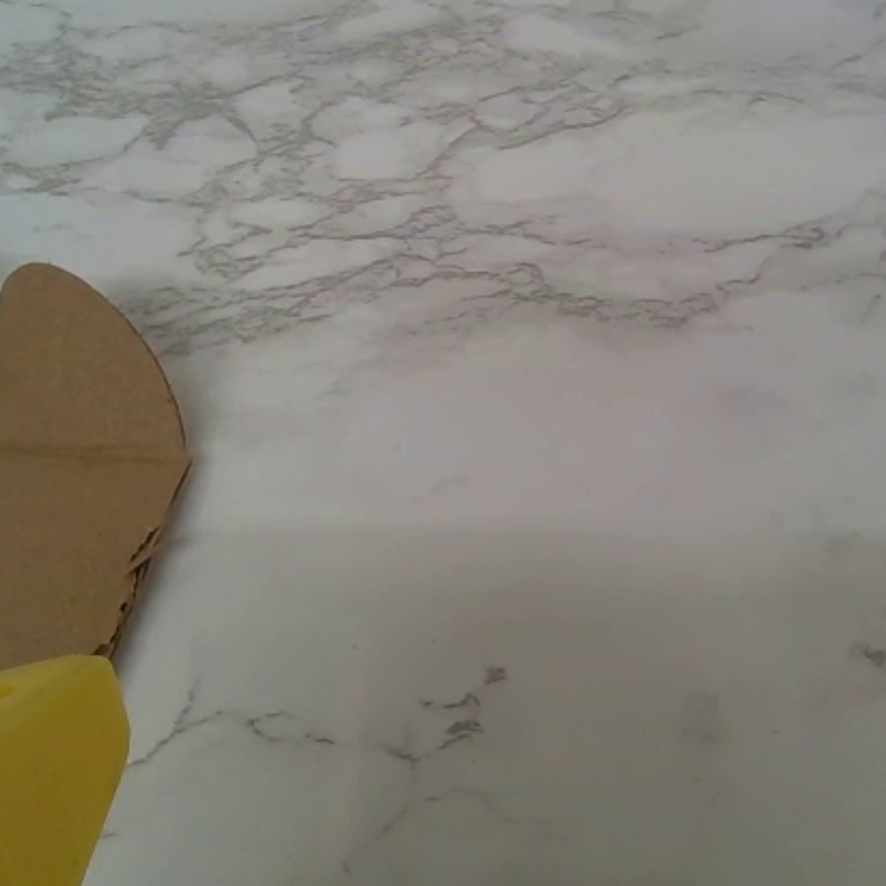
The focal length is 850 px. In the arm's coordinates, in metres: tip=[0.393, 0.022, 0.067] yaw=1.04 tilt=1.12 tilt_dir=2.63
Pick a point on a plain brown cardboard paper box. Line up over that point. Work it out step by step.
Plain brown cardboard paper box: at (1, 561)
Going straight down, the gripper lands at: (555, 817)
Gap right in the picture ≈ -0.107 m
Gap up in the picture ≈ 0.044 m
Picture right, in the arm's axes = (cos(yaw), sin(yaw)) = (cos(1.04), sin(1.04)) = (0.506, 0.862)
Picture up, in the arm's axes = (-sin(yaw), cos(yaw)) = (-0.862, 0.506)
Move = gap right × picture right + gap up × picture up = -0.107 × (0.506, 0.862) + 0.044 × (-0.862, 0.506) = (-0.092, -0.070) m
Goal = tip + move = (0.393, 0.022) + (-0.092, -0.070) = (0.301, -0.048) m
Length of the move = √((-0.092)² + (-0.070)²) = 0.116 m
Lined up before the move (within 0.02 m)? 0.116 ≥ 0.02, so no
